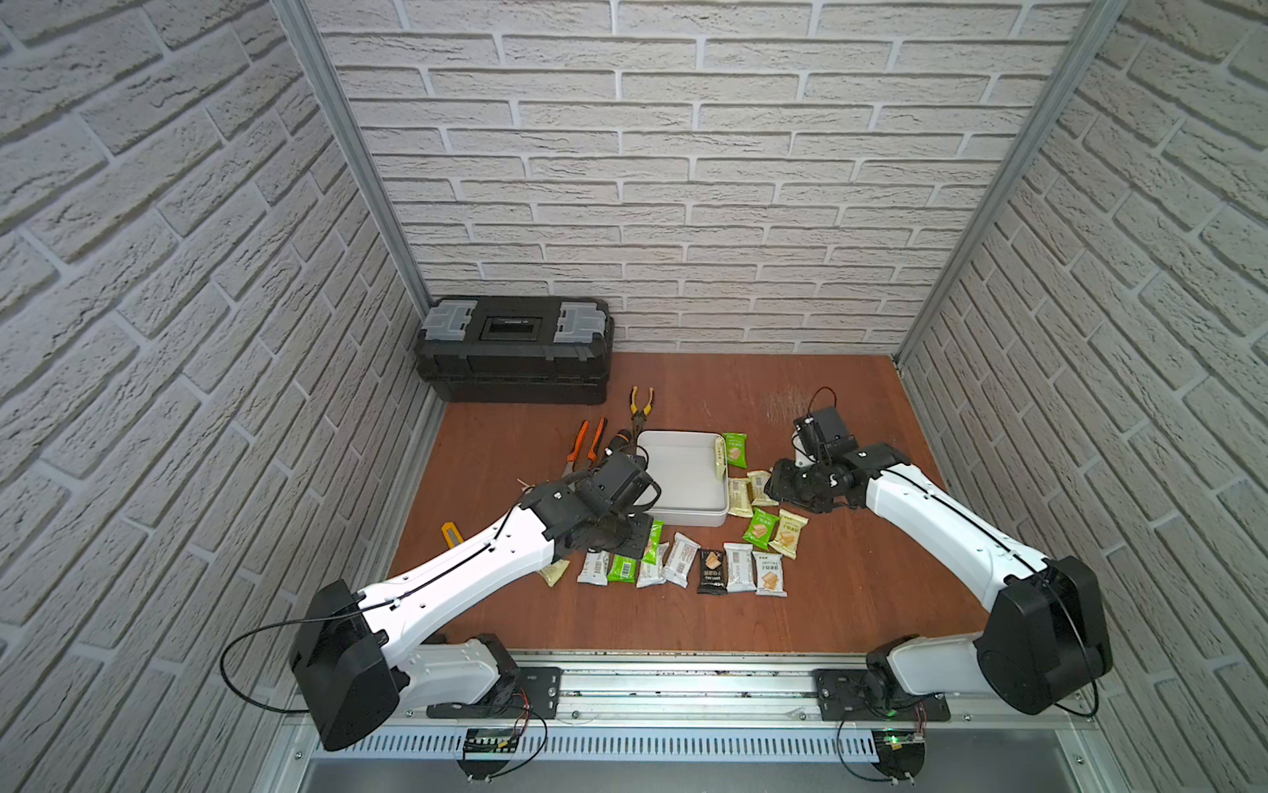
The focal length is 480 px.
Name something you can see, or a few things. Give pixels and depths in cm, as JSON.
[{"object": "black cookie packet", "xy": [712, 564], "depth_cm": 87.3}, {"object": "yellow handled small pliers", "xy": [638, 421], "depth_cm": 109.4}, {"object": "black toolbox", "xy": [529, 350], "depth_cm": 100.3}]
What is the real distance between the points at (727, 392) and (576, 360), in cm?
38.3
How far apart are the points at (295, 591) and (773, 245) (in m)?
1.07
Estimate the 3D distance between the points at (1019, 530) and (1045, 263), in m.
0.48
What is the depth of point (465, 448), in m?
1.06
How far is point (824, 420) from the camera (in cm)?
68.1
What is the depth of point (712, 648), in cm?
80.5
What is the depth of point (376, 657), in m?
0.39
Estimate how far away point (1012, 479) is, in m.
0.90
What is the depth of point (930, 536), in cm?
52.1
